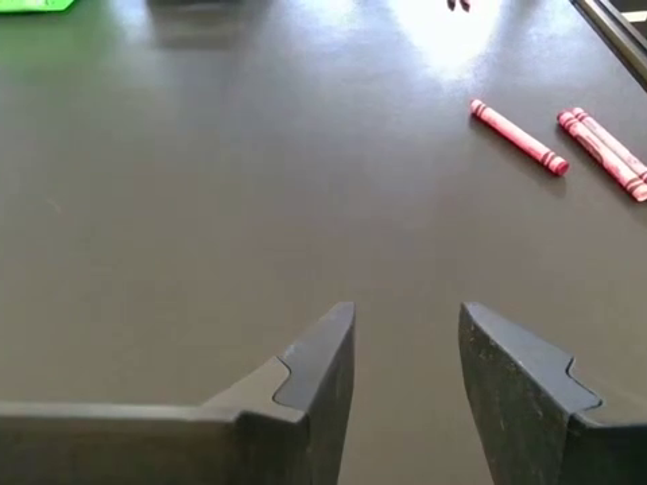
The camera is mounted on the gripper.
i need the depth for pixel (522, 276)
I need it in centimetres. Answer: 20.7 cm
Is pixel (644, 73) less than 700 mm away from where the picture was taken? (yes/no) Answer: yes
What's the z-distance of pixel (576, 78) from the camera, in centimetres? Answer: 31.3 cm
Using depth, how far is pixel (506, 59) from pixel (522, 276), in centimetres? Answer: 21.6 cm
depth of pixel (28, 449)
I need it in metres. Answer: 0.039 m
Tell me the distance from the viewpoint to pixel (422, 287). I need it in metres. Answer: 0.209 m
